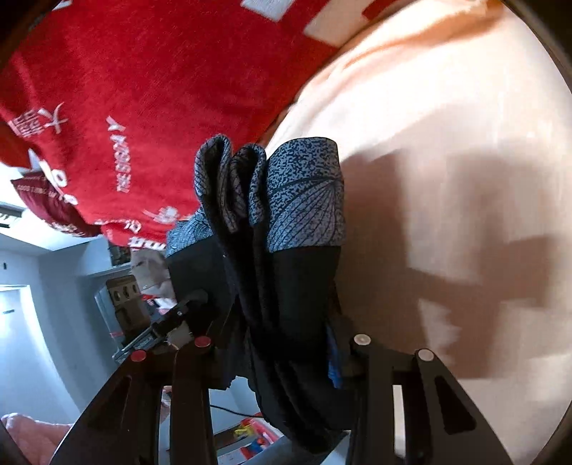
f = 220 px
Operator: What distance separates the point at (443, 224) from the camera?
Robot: Roughly 12.7 cm.
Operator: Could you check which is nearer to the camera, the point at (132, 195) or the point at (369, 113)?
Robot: The point at (369, 113) is nearer.
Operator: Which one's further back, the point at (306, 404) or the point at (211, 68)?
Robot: The point at (211, 68) sits farther back.
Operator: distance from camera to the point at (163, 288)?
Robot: It's roughly 149.5 cm from the lens.
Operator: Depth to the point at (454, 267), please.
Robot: Looks like 12.1 cm.
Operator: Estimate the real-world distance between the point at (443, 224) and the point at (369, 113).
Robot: Roughly 11.5 cm in a straight line.
